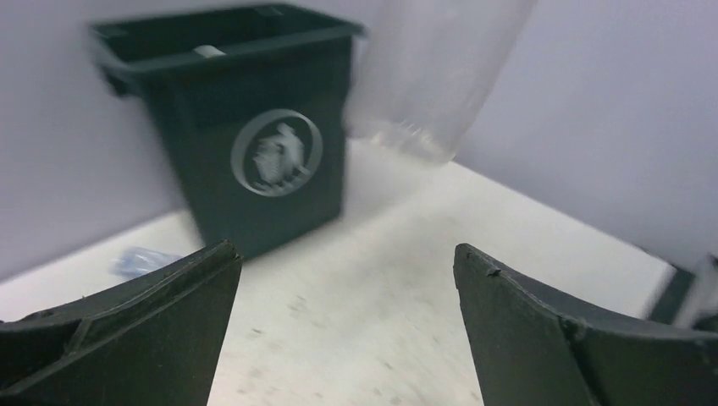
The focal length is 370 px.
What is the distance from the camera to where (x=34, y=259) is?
60.0 centimetres

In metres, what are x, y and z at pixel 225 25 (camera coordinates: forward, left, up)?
(0.618, 0.223, 0.309)

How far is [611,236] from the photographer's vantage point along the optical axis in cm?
66.6

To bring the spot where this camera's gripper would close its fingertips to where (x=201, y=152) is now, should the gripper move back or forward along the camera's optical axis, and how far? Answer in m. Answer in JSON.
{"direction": "forward", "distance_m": 0.296}

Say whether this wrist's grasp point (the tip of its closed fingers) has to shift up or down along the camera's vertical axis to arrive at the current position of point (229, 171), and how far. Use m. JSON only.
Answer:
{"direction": "up", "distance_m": 0.065}

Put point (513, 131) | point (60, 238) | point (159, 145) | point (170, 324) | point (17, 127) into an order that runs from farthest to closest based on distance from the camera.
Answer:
point (513, 131)
point (60, 238)
point (17, 127)
point (159, 145)
point (170, 324)

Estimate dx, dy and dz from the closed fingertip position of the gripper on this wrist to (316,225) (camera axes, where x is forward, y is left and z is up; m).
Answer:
(0.514, 0.068, -0.016)

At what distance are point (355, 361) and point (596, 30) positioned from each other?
2.137 feet

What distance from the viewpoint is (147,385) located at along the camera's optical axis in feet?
0.282

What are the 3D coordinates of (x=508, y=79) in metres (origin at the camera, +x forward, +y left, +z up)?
(0.751, -0.312, 0.263)

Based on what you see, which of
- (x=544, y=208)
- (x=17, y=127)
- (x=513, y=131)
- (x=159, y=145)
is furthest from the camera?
(x=513, y=131)

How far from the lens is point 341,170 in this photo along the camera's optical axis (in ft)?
2.039

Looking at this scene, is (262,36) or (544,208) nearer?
(262,36)

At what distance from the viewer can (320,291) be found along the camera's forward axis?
1.860 feet

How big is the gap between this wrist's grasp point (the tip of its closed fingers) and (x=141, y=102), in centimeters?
35.0

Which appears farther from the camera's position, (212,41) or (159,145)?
(212,41)

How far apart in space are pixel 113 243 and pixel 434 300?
56.5 centimetres

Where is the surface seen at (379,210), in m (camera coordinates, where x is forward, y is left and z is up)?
(0.724, -0.045, -0.005)

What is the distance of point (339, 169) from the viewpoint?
0.615 m

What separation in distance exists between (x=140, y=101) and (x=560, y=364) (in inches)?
17.30

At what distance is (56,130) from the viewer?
54.2cm

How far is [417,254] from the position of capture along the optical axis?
63.1cm

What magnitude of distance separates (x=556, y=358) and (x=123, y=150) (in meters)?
0.707

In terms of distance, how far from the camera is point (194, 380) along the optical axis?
0.110 m

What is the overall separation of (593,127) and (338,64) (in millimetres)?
492

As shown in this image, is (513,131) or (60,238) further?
(513,131)

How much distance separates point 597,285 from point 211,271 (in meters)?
0.633
